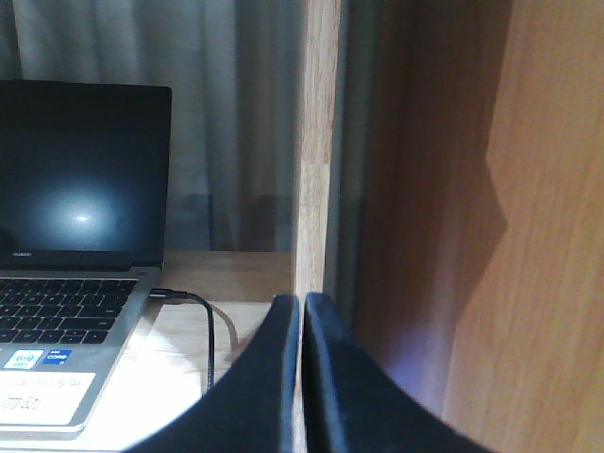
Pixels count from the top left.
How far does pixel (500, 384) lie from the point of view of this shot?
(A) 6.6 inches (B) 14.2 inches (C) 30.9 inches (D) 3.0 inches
(B) 14.2 inches
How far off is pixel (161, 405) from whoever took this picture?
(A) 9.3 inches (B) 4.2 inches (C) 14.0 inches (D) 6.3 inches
(C) 14.0 inches
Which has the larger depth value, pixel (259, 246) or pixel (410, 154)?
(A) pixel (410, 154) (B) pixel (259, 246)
(B) pixel (259, 246)
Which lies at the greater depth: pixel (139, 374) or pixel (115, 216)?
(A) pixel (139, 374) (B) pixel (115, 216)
(B) pixel (115, 216)
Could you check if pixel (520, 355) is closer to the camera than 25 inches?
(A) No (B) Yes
(B) Yes
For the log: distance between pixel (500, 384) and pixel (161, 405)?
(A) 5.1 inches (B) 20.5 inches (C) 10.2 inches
(C) 10.2 inches
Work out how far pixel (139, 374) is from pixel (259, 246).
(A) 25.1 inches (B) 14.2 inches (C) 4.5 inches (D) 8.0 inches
(B) 14.2 inches
